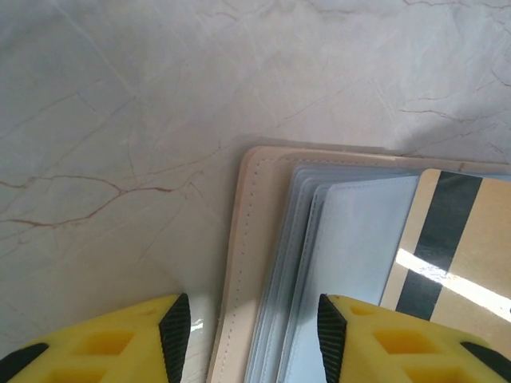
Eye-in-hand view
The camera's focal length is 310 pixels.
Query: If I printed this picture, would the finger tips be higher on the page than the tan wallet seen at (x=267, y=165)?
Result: No.
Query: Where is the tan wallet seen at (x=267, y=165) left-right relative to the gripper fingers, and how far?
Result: Approximately 0.4 cm right.
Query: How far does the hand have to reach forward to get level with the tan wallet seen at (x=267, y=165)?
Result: Close to 1.3 cm.
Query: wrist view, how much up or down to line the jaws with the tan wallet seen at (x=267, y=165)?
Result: It's 4.1 cm up.
